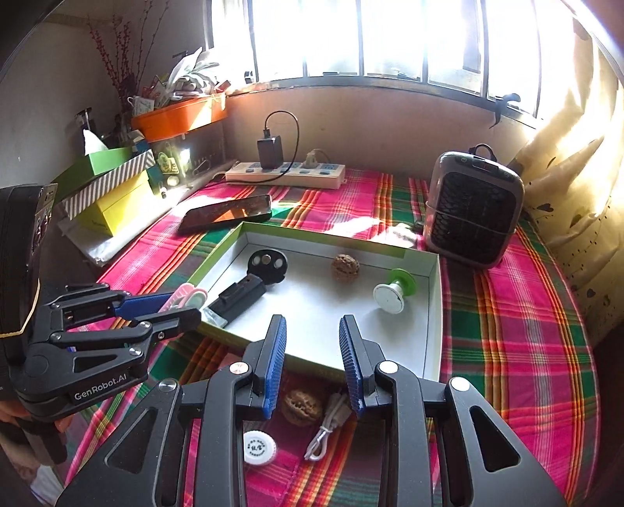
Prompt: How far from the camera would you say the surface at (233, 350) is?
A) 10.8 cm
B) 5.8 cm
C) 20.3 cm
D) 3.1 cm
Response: C) 20.3 cm

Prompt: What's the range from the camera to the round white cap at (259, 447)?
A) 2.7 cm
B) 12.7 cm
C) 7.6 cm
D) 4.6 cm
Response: B) 12.7 cm

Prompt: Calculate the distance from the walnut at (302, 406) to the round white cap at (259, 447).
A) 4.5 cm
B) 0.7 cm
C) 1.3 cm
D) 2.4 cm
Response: A) 4.5 cm

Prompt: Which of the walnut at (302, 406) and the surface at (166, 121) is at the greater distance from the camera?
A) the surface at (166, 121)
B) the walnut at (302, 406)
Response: A) the surface at (166, 121)

